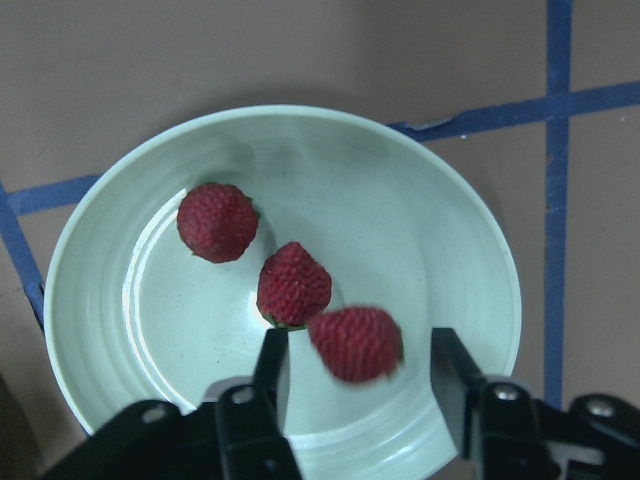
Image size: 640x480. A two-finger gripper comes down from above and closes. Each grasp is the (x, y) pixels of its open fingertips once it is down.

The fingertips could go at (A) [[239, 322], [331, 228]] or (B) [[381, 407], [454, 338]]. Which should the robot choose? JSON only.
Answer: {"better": "A", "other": "misses"}

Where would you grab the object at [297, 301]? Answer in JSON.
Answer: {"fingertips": [[290, 345], [363, 267]]}

